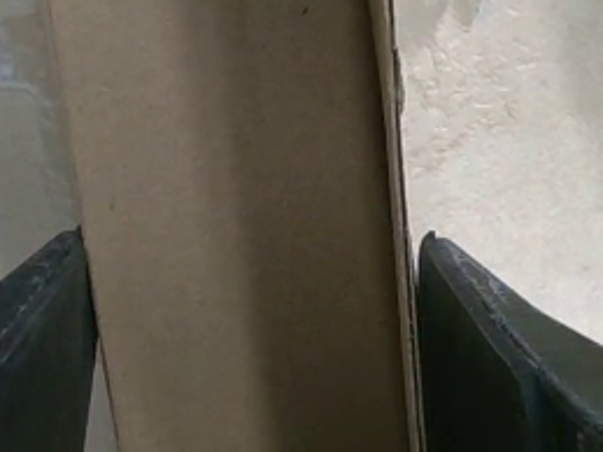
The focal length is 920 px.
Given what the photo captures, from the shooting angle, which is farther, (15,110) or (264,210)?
(15,110)

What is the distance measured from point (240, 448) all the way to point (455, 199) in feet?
0.450

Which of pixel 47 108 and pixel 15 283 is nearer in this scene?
pixel 15 283

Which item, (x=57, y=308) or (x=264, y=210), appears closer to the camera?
(x=57, y=308)

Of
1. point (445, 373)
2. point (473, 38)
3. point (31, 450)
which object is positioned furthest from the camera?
point (473, 38)

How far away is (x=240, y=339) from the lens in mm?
136

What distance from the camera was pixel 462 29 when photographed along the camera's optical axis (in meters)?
0.258

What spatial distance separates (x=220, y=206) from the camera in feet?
0.439

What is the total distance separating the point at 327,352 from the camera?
0.138 m

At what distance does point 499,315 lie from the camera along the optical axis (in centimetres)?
10.8

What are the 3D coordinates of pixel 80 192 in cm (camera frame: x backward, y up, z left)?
(-13.3, 0.5, 3.2)

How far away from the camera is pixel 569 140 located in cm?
27.2

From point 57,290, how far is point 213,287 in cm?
2.6

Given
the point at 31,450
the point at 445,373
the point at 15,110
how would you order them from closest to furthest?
the point at 31,450, the point at 445,373, the point at 15,110

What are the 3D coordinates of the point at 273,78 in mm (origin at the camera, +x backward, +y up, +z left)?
(-132, 21, 4)

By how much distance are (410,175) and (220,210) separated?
0.127 metres

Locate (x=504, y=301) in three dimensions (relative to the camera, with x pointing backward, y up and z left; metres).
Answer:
(-0.113, -0.009, -0.024)

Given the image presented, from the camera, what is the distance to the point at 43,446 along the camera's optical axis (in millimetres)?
109

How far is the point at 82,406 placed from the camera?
13.0cm

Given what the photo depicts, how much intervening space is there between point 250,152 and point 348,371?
0.035m

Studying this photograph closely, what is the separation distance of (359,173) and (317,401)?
0.113 feet

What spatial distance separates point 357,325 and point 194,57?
4.6 centimetres

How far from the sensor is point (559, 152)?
27.1cm
